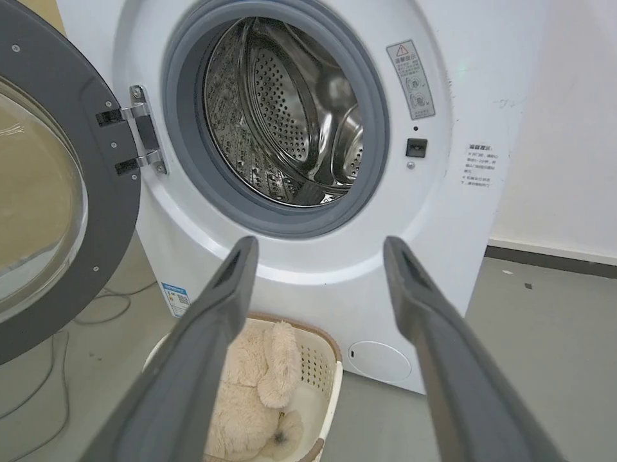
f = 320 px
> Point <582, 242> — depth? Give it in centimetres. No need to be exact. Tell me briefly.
From the lens, point <582, 242> is about 79cm away.
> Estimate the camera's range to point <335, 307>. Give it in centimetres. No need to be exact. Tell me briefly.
Measured from the camera, point <335, 307> is 53cm away.
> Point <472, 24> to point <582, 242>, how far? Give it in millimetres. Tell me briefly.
Between point <472, 24> and point <582, 242>, the distance is 792mm.
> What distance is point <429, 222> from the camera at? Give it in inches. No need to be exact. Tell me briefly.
From where the picture was taken, point <429, 222> is about 15in away.
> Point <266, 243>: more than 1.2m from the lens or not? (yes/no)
No.
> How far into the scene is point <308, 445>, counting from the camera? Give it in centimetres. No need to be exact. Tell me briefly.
From the lens, point <308, 445> is about 50cm away.
